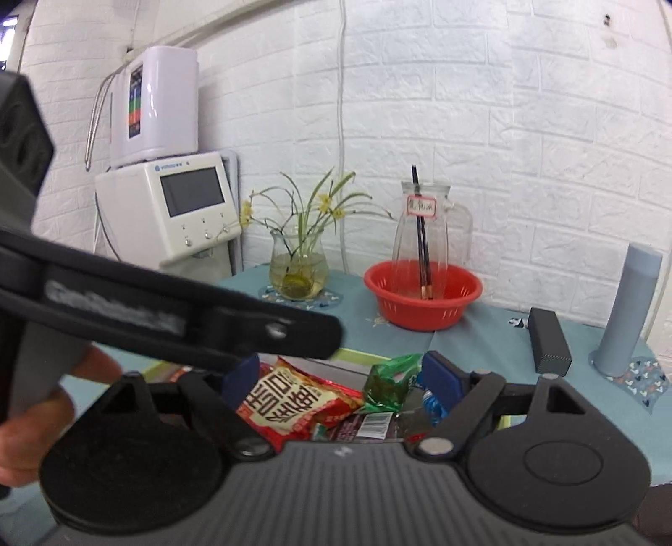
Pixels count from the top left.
**Grasp planning: width of the green packet located at column 389, row 382? Roughly is fine.**
Around 32 millimeters.

**Which has the larger depth value, the white appliance or the red-and-white packet located at column 290, row 403?**
The white appliance.

